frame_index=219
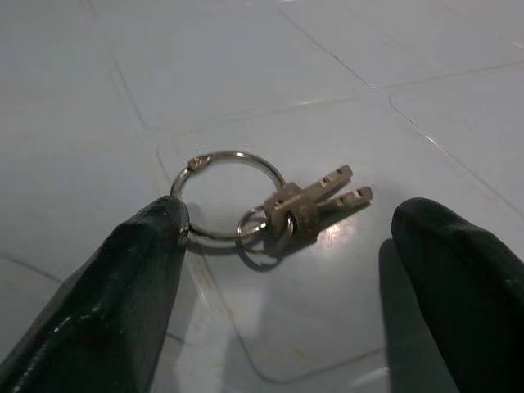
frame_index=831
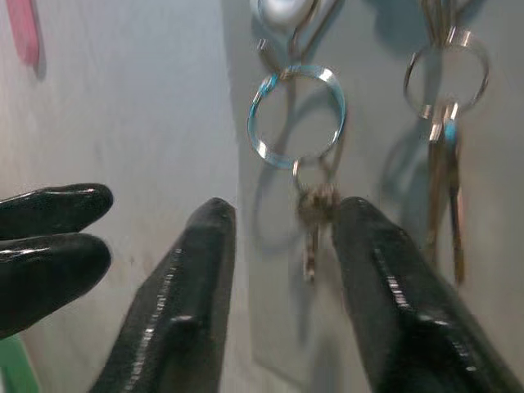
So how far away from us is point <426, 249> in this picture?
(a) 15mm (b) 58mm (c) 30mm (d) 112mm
(d) 112mm

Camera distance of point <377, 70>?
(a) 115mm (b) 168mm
(a) 115mm

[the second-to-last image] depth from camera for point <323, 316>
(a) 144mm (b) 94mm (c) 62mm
(b) 94mm

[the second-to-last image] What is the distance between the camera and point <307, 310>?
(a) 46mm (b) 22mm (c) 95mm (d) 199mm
(c) 95mm

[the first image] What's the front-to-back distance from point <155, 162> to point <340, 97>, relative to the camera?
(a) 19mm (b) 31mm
(b) 31mm

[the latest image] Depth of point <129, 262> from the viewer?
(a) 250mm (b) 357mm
(b) 357mm

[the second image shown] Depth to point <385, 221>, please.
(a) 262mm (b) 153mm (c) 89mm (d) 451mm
(c) 89mm

